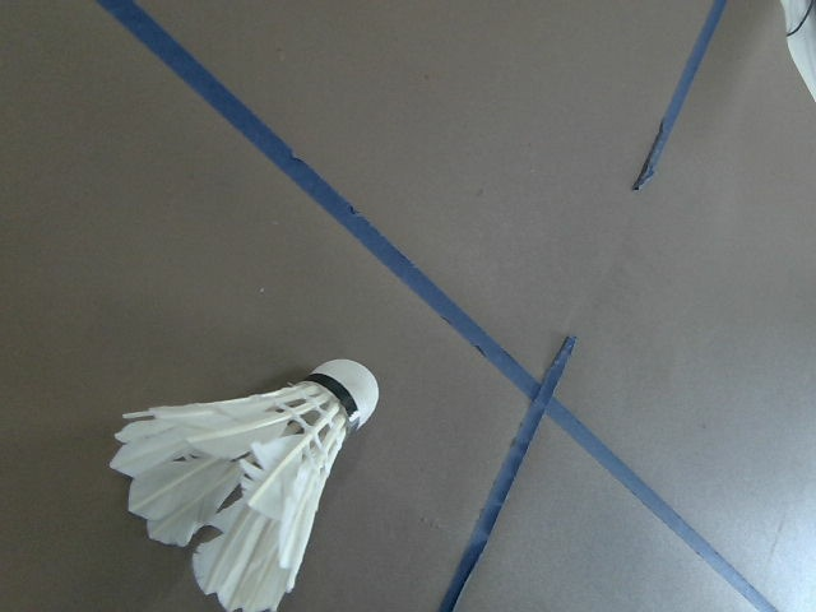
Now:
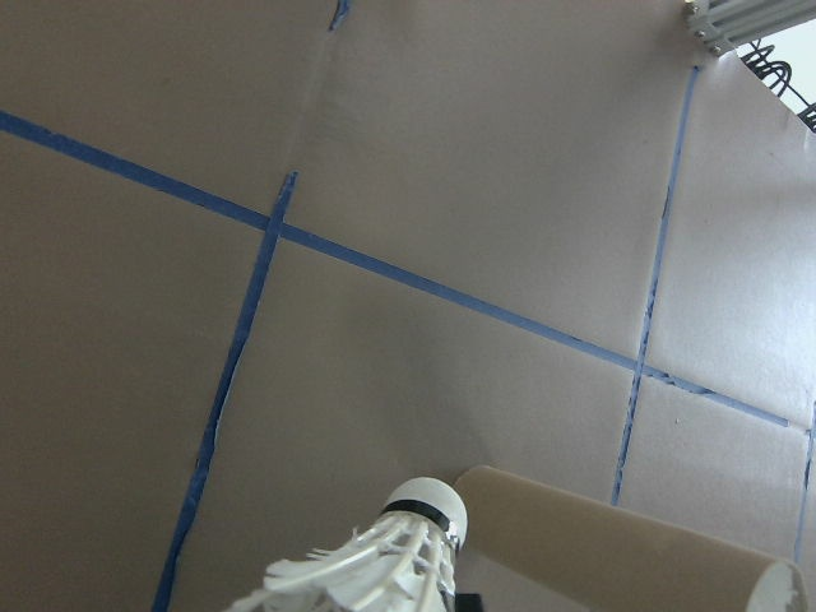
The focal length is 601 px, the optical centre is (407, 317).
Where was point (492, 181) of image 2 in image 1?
[741, 400]
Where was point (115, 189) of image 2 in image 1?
[400, 305]
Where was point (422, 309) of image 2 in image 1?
[660, 542]
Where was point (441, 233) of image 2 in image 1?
[690, 450]
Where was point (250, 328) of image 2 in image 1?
[490, 526]
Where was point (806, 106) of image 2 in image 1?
out of view
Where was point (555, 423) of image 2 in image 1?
out of view
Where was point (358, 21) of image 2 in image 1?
[660, 189]
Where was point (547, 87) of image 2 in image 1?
[796, 309]
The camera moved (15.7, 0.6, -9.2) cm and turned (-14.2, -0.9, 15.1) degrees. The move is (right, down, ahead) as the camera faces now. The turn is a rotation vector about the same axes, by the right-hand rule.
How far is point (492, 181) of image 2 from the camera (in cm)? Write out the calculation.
In image 1: (741, 400)
Lens distortion: small
Corrected for the turn = (741, 400) rotated by (14.2, 0.9, -15.1) degrees = (749, 158)
Disparity in x = 749 − 492 = 257 px
Pixels from centre = 749 − 407 = 342 px
Depth = (focal length × move right − pixels from centre × move ahead) ÷ disparity = (601 × 15.7 − 342 × (-9.2)) ÷ 257 = (9435.7 − (-3146.4)) ÷ 257 = 12582.1 ÷ 257 = 49.0 cm
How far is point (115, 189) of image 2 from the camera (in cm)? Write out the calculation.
In image 1: (400, 305)
Lens distortion: small
Corrected for the turn = (400, 305) rotated by (14.2, 0.9, -15.1) degrees = (386, 155)
Disparity in x = 386 − 115 = 271 px
Pixels from centre = 386 − 407 = -21 px
Depth = (focal length × move right − pixels from centre × move ahead) ÷ disparity = (601 × 15.7 − (-21) × (-9.2)) ÷ 271 = (9435.7 − 193.2) ÷ 271 = 9242.5 ÷ 271 = 34.1 cm
